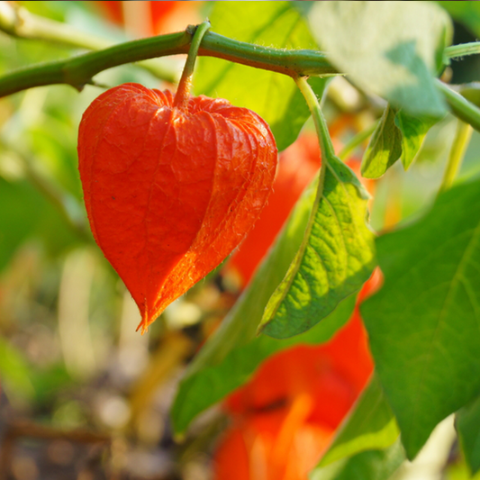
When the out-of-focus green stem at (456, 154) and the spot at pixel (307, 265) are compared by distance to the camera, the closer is the spot at pixel (307, 265).
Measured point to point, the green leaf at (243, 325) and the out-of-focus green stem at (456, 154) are 0.069 m apart.
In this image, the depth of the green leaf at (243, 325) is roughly 0.212 m.
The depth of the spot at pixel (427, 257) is 0.207 m.
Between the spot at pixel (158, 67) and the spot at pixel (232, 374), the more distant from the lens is the spot at pixel (158, 67).
